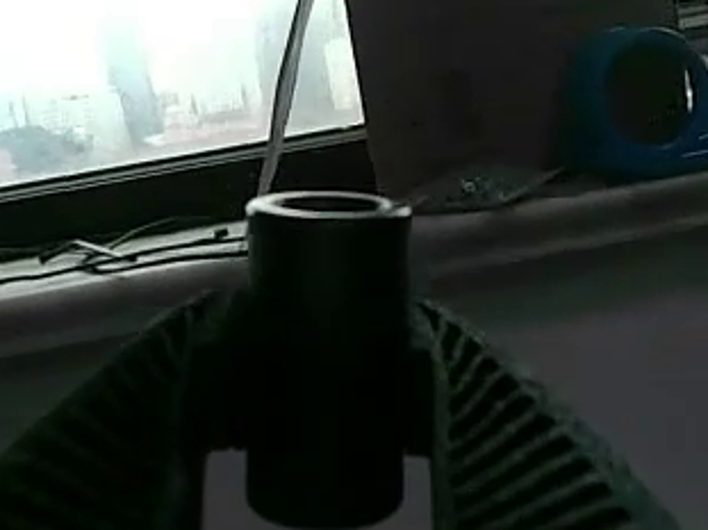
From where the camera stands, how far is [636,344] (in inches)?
22.88

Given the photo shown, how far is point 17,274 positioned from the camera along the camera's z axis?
0.572 m

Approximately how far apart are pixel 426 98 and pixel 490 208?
0.075 metres

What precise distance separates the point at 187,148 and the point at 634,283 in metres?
0.369

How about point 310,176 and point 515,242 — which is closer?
point 515,242

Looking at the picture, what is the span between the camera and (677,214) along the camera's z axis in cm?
55.4

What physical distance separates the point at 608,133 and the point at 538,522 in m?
0.477

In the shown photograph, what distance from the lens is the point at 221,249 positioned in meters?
0.550

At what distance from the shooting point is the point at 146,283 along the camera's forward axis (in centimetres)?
52.1

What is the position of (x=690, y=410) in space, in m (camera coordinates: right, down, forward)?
(0.187, 0.080, 0.588)

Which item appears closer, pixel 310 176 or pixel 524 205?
pixel 524 205

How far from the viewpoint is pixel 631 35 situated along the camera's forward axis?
21.51 inches

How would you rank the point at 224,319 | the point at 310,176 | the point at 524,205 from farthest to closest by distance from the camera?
the point at 310,176 > the point at 524,205 > the point at 224,319

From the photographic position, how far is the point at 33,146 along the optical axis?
791mm

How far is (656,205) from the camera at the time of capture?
0.550 metres

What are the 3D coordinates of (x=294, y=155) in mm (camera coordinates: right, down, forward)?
(-41, -76, 719)

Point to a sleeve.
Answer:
(331,374)

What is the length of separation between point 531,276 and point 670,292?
7.8 cm
